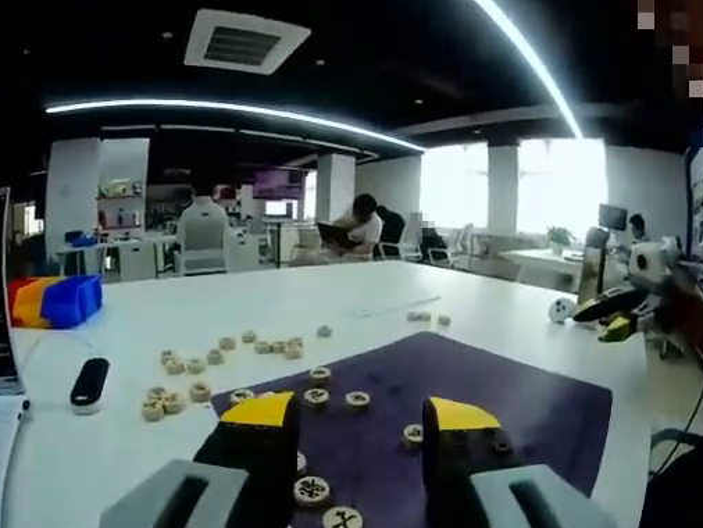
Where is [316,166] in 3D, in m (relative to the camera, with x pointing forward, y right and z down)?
(6.499, -0.819, -2.267)

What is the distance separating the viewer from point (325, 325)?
1.712ft

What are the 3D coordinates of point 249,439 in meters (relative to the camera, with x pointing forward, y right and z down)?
(0.074, -0.031, 0.053)

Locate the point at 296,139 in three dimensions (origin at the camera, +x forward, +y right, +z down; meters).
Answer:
(5.430, -1.097, -2.489)

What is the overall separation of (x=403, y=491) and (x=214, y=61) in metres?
3.020

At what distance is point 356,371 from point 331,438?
14.1 centimetres

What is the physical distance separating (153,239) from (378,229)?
7.803 ft

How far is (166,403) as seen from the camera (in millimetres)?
246

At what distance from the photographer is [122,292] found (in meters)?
0.653

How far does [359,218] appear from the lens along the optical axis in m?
2.646

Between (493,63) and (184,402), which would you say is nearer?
(184,402)

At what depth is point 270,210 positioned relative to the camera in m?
3.325

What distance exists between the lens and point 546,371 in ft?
1.150

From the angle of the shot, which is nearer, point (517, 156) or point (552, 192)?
point (552, 192)

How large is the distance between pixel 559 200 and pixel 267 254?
488.8cm

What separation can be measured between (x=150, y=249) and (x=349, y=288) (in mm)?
2636

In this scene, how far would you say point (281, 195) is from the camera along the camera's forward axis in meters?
3.297

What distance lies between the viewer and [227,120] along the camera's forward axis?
420.4 cm

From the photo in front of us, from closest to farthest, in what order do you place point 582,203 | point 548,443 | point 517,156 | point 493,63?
point 548,443 → point 493,63 → point 582,203 → point 517,156

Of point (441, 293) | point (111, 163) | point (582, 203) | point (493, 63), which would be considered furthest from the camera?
point (582, 203)

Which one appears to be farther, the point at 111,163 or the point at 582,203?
the point at 582,203

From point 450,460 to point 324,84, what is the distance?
3.825 meters

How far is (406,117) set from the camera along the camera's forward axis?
439.1cm
